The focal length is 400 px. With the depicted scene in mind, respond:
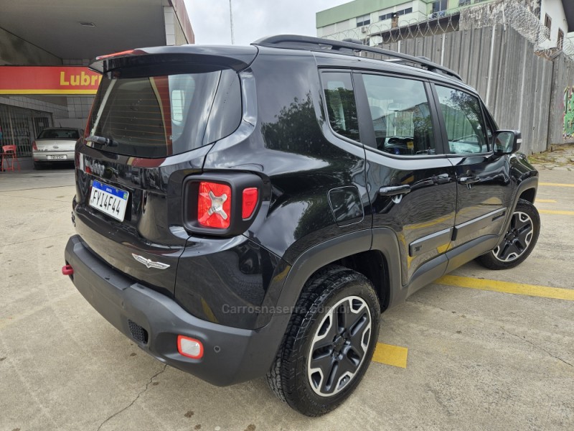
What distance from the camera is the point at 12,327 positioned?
111 inches

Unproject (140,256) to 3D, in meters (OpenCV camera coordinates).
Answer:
(-0.64, 0.18, 1.74)

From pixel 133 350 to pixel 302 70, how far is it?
1.98 m

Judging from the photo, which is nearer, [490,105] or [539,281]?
[539,281]

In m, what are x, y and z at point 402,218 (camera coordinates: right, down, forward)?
(0.64, 0.01, 2.23)

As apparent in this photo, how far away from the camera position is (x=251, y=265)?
5.14 feet

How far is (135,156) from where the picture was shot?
5.95 feet

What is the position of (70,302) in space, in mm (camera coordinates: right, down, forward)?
(-1741, 702, 3203)

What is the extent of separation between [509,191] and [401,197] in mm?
1684

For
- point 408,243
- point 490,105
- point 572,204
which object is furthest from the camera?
point 490,105

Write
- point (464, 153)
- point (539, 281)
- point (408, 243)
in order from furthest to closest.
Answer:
point (539, 281) → point (464, 153) → point (408, 243)

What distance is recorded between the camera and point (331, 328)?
1.92m

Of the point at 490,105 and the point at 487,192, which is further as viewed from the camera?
the point at 490,105

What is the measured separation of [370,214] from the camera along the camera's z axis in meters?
2.01

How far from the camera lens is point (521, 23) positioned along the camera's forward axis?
10.5 m

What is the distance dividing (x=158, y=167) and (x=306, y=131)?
663 mm

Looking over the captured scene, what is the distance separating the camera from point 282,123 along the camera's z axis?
1.74 m

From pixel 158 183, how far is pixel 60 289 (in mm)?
2433

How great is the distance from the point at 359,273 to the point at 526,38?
40.6 feet

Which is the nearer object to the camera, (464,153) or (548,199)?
(464,153)

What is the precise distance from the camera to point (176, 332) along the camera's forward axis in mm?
1601

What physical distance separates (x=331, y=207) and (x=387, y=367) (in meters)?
1.17

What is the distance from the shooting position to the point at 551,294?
339 centimetres
